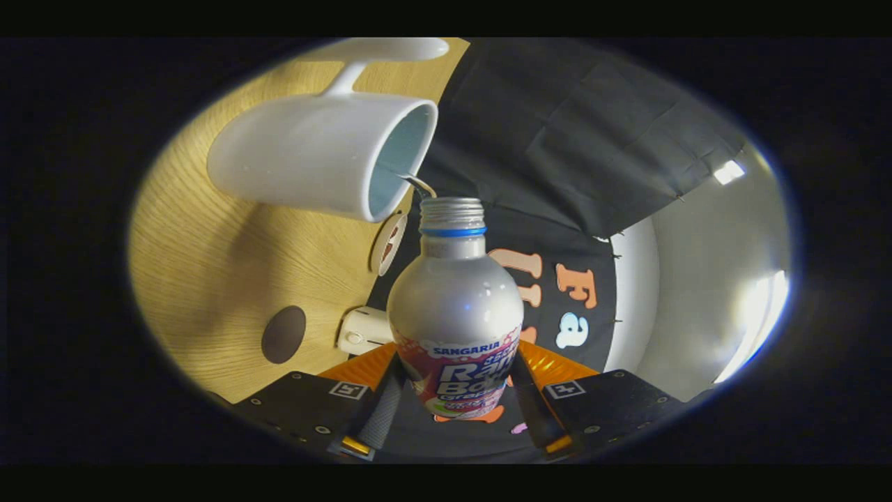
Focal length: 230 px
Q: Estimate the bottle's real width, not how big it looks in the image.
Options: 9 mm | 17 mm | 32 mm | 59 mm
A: 59 mm
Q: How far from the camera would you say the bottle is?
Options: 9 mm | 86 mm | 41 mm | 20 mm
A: 86 mm
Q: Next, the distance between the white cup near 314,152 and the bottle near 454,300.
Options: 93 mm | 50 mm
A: 93 mm
